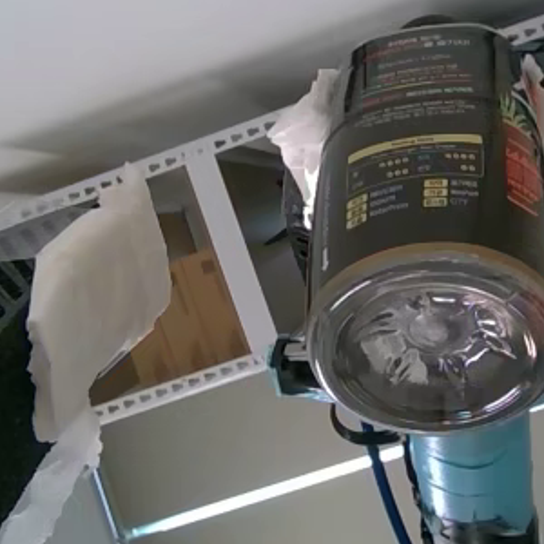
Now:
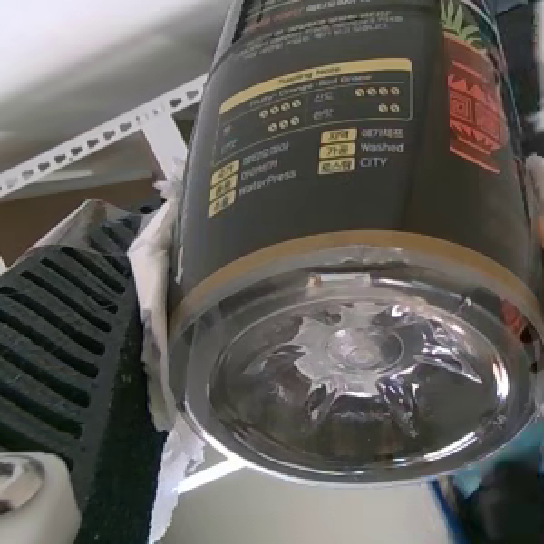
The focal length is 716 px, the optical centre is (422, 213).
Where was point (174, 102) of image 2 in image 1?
[219, 143]
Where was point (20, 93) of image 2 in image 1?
[77, 120]
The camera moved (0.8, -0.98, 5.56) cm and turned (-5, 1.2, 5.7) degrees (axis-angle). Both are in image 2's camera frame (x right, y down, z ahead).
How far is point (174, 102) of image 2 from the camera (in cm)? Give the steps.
In image 1: (219, 143)
Lens distortion: small
Corrected for the turn = (219, 143) rotated by (5, -1.2, -5.7) degrees = (191, 100)
Parallax in x = 191 − 174 = 17 px
Pixels from centre = 191 − 422 = -231 px
Depth = (focal length × move right − pixels from centre × move ahead) / parallax = (716 × 0.8 − (-231) × 5.56) / 17 = (572.8 − (-1284.36)) / 17 = 1857.16 / 17 = 109.2 cm
